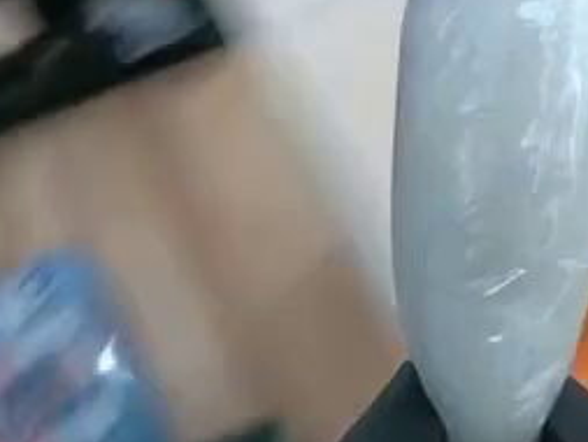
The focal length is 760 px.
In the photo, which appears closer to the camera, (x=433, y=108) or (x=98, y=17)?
(x=433, y=108)

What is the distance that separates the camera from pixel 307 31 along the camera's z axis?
41.4cm

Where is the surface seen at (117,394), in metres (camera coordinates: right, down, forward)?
(-0.093, 0.094, 0.423)

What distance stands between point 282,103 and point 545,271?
51.8cm

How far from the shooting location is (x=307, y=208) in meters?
0.519

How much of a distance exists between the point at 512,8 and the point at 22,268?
452 millimetres

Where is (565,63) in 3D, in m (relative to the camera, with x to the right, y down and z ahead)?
(0.030, -0.017, 0.080)

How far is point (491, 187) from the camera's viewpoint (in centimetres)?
8.0

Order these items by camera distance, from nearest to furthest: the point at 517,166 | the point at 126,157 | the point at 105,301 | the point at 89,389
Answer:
the point at 517,166
the point at 89,389
the point at 105,301
the point at 126,157

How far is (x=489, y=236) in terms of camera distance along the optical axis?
8.0cm

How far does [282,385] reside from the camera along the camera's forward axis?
44.3cm

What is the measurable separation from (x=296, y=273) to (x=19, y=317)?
16.1cm

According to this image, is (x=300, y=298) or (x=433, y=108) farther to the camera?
(x=300, y=298)

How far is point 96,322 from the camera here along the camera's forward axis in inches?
17.99

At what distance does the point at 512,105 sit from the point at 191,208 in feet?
1.548

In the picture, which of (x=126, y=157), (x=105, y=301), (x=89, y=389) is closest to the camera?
(x=89, y=389)

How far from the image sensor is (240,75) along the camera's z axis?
61.7 centimetres

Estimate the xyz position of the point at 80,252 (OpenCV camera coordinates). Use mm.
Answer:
(-140, 22, 540)

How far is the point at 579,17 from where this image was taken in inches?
3.19

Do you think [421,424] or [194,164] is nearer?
[421,424]

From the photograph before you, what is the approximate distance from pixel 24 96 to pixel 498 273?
1.948 feet

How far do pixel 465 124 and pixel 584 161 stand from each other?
0.014 meters

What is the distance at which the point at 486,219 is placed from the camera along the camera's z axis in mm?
80
